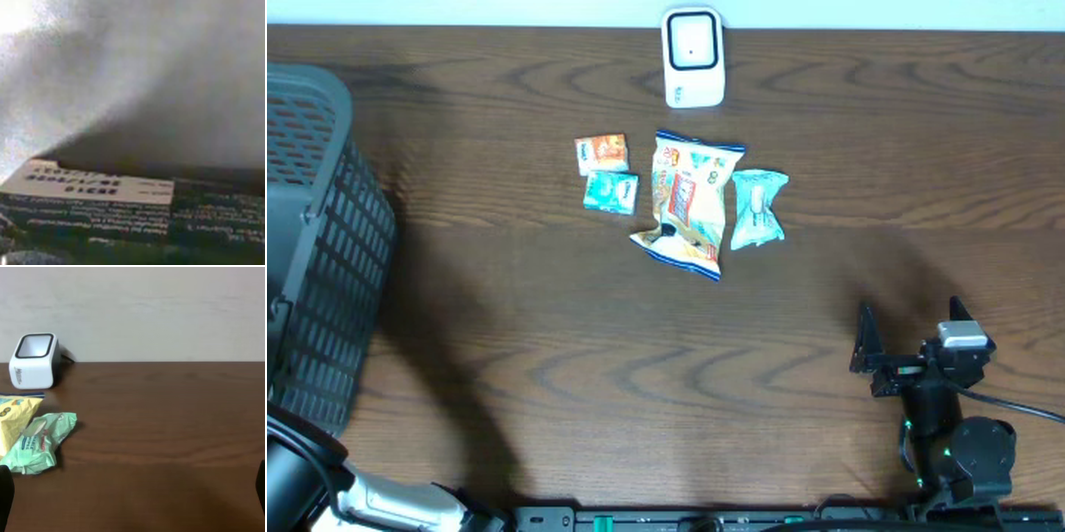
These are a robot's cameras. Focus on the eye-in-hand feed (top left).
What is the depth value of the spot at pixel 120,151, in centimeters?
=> I'd estimate 10.3 cm.
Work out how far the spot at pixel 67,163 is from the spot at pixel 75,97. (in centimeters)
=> I get 1.2 cm.
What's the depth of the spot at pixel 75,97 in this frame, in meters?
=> 0.101 m from the camera.
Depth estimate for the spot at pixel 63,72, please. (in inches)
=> Somewhere near 4.0 in.
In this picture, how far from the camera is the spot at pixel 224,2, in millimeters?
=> 95 mm, roughly.
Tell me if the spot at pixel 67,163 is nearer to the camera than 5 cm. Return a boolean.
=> False
